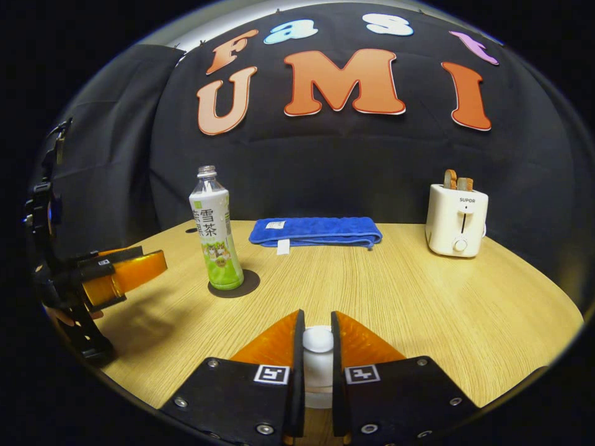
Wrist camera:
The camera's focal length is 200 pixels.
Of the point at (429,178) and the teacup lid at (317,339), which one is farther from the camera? The point at (429,178)
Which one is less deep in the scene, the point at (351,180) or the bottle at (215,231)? The bottle at (215,231)
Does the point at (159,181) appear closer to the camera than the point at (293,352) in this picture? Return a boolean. False
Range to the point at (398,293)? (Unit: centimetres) 27.6 centimetres
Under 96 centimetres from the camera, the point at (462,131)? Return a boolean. True
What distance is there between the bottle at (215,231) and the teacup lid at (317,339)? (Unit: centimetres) 23.1 centimetres
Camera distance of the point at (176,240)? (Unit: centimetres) 61.5 centimetres
